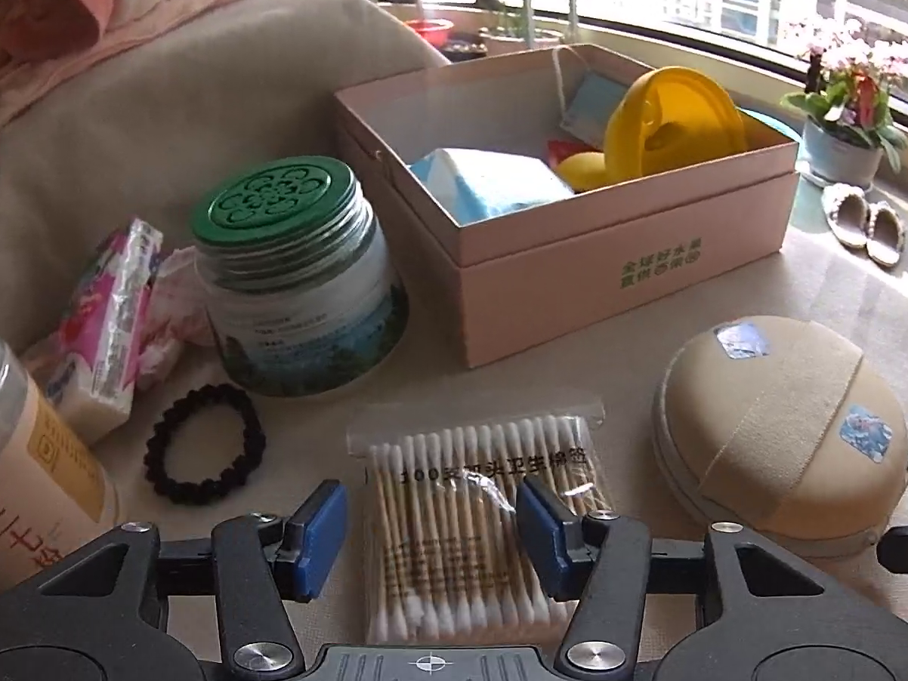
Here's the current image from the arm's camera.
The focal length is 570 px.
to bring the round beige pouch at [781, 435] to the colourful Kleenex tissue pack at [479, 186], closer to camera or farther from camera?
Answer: Farther.
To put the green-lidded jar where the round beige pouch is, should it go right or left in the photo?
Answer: Right.
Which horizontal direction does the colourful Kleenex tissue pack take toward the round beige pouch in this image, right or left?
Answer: Right.
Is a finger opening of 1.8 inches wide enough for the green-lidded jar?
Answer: No.
